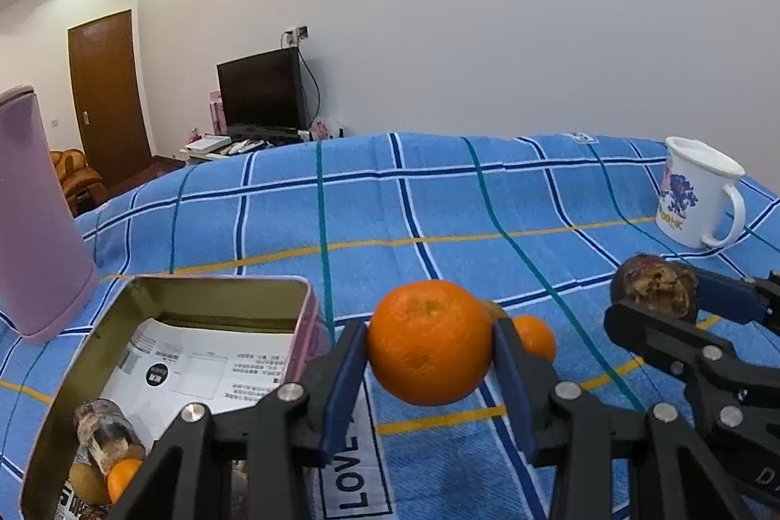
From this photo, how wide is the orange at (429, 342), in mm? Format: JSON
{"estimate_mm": 42}

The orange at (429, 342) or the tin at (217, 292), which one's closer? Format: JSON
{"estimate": "orange"}

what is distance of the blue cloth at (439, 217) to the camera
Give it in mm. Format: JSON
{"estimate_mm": 307}

